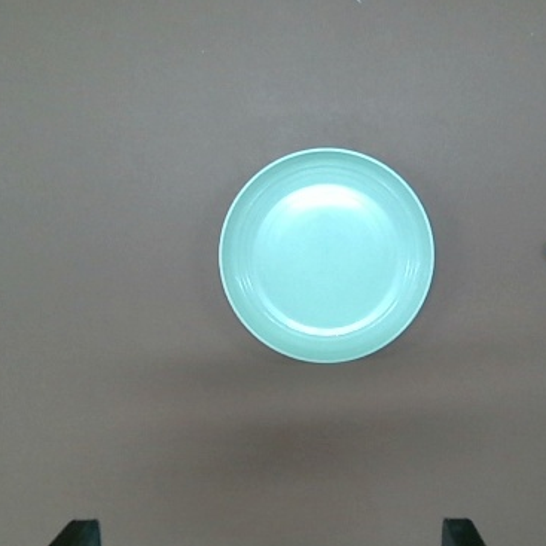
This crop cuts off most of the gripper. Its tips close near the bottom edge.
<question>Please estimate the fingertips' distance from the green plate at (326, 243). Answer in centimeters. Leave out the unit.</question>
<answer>40.7</answer>
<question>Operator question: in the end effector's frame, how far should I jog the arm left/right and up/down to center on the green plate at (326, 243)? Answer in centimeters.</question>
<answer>right: 2.6, then up: 9.4</answer>
